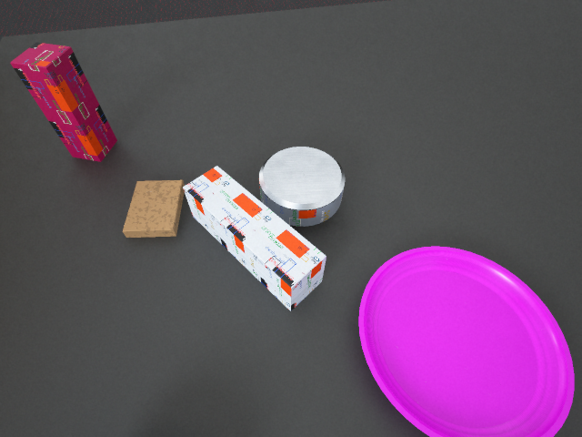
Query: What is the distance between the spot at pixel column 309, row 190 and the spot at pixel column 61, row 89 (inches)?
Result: 10
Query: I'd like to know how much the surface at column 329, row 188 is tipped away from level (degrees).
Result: 0
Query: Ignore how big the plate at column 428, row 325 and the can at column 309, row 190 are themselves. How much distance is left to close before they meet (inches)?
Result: 3
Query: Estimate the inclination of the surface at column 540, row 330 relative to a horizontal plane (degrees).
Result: 39
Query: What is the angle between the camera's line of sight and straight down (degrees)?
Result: 37
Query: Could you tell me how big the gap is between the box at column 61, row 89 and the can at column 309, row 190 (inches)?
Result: 7
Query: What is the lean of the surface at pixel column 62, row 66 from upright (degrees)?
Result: 0
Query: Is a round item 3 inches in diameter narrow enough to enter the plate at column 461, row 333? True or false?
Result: True
